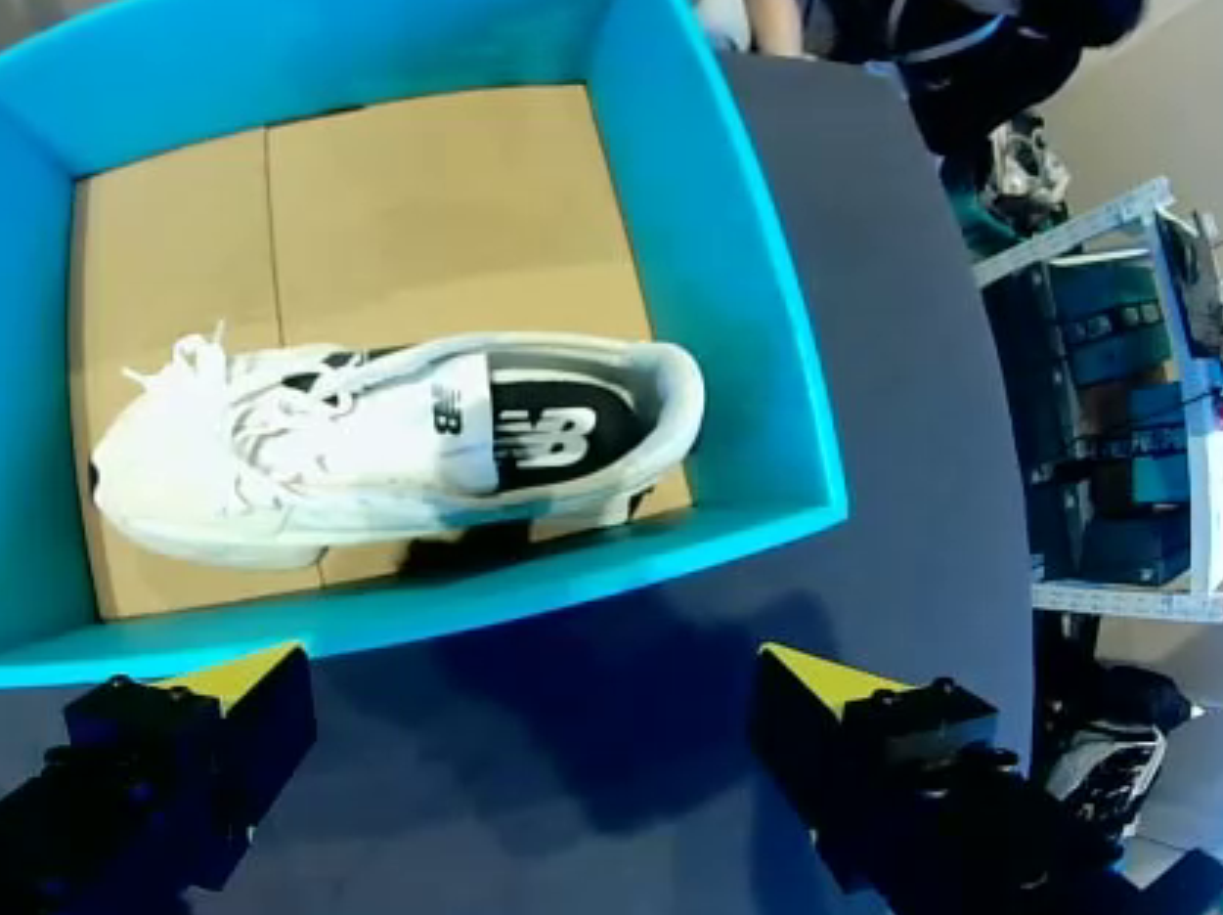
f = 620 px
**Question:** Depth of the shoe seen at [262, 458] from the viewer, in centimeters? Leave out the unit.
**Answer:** 23.3

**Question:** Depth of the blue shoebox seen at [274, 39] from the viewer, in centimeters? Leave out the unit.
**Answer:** 26.0

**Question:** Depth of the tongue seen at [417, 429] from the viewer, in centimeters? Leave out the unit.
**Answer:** 22.7

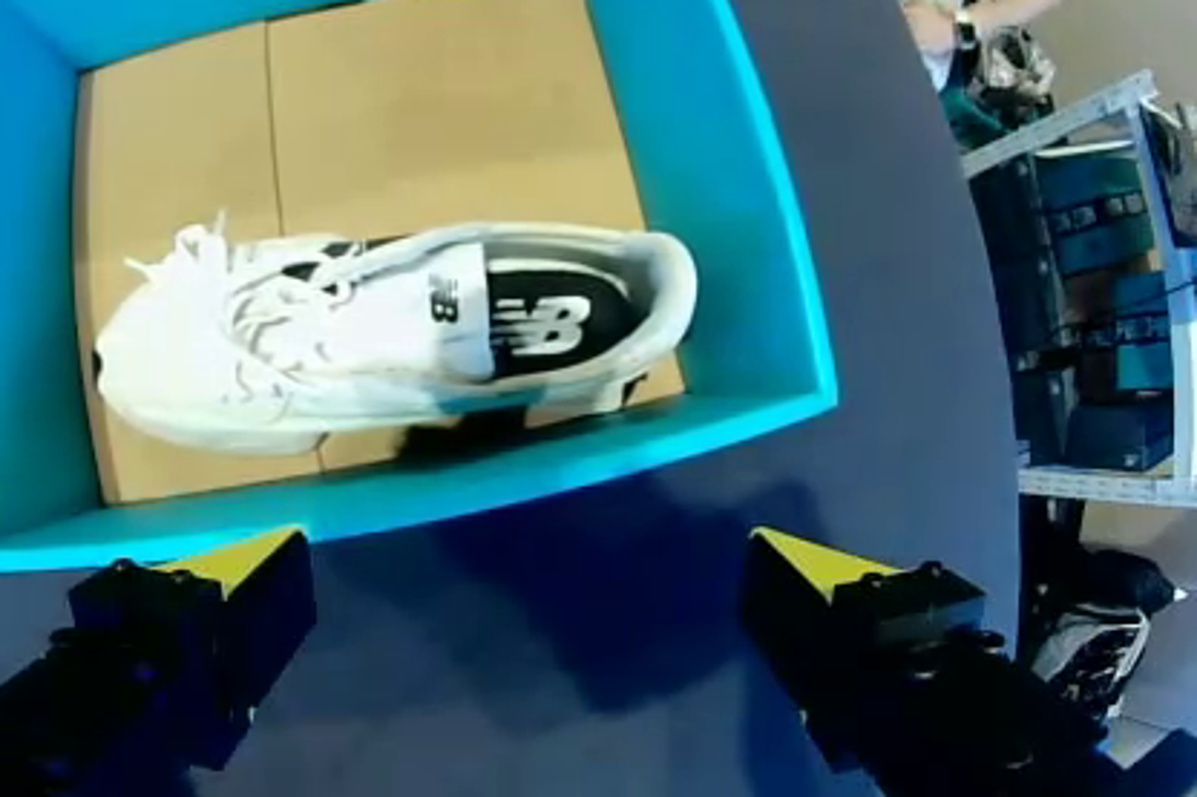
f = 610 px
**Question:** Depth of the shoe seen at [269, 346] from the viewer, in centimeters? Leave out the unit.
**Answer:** 23.4

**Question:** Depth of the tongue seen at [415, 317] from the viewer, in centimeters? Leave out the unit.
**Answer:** 22.7

